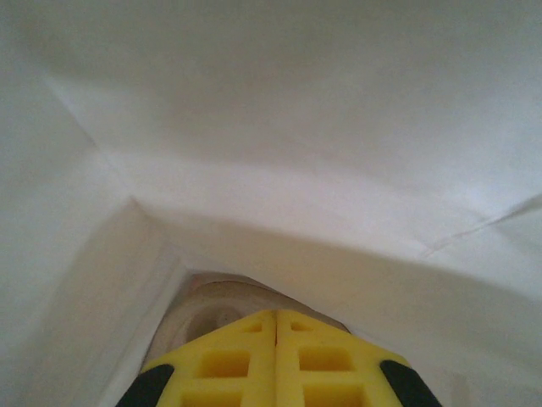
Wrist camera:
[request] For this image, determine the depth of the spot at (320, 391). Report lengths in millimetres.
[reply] 58
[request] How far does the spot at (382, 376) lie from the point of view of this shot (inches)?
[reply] 2.3
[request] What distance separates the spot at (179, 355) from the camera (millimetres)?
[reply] 66
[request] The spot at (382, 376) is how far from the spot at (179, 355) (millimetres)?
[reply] 39
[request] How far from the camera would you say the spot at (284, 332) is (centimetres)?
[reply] 7.6
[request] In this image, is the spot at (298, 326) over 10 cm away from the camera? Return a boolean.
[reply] false
